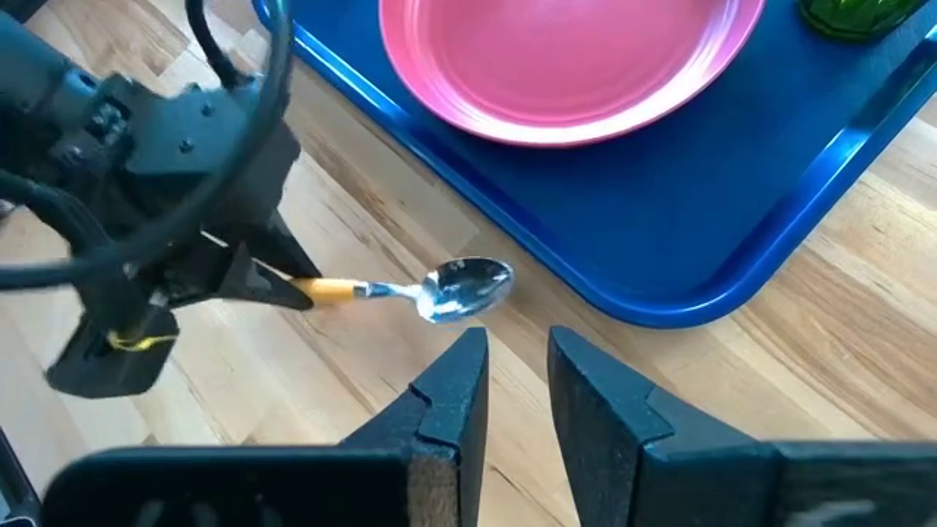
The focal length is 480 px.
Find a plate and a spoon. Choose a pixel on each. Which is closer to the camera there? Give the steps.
Plate: at (542, 72), depth ≈ 32.6 cm
Spoon: at (463, 287), depth ≈ 27.0 cm
Comparison: 27.0 < 32.6
Closer to the camera: spoon
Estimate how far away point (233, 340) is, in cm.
34.1
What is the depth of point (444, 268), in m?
0.28
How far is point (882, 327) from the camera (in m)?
0.26
